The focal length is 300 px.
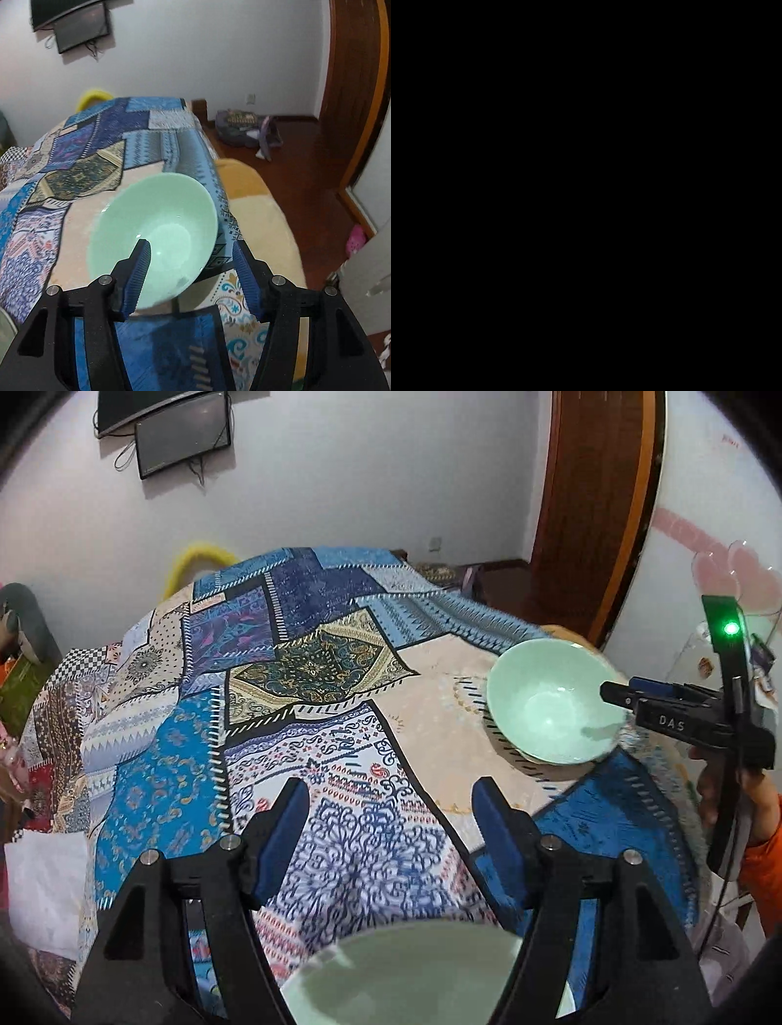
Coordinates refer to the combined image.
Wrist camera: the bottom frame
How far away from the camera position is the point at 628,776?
22.6 centimetres

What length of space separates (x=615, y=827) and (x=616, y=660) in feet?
3.984

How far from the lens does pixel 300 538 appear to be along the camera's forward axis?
47.74 inches

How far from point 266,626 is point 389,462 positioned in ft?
4.026

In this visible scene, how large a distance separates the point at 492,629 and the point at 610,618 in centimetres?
102.9

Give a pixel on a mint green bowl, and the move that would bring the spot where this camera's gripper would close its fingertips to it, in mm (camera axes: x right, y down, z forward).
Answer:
[553,703], offset (179, -37, 169)

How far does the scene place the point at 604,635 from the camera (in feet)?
3.501

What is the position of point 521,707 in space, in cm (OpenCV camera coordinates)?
(13.8, 0.1, 30.1)

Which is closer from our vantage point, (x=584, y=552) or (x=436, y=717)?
(x=436, y=717)

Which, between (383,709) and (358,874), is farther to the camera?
(383,709)

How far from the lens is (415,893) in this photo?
18.1 cm

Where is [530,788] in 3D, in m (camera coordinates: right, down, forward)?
(0.123, 0.074, 0.241)

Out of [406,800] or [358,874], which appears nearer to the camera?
[358,874]

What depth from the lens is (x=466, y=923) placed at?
0.486 feet

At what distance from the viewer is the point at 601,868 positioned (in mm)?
61

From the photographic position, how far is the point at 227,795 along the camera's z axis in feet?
0.797

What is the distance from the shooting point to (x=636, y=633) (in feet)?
2.956

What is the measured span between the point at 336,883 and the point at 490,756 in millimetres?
176

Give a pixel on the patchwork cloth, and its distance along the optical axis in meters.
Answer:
(303, 684), 0.363 meters
